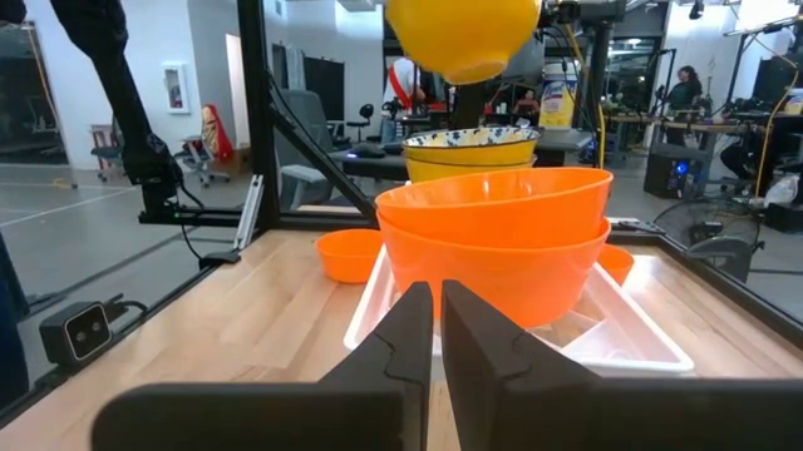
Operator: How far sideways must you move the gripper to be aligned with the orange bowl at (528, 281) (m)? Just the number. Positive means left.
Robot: -0.041
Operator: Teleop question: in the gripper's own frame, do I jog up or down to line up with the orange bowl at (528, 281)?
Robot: down
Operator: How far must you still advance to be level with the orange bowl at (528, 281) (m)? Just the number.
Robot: 0.049
